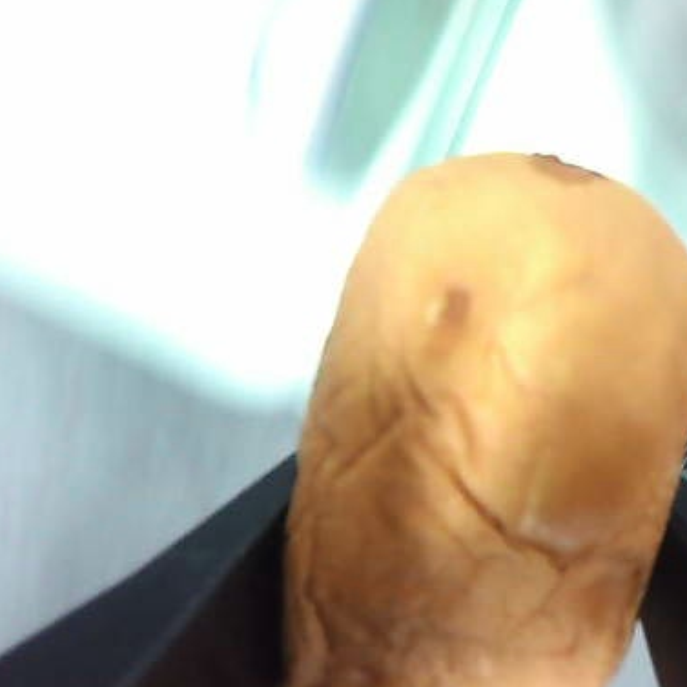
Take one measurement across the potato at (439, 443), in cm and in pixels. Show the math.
Actual size ≈ 4.0 cm
Opposite edges: (310, 407), (667, 509)
Size in the image = √((667 − 310)² + (509 − 407)²) = 371 px
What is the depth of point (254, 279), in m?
0.22
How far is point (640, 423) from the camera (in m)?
0.08
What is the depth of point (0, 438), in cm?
32.8
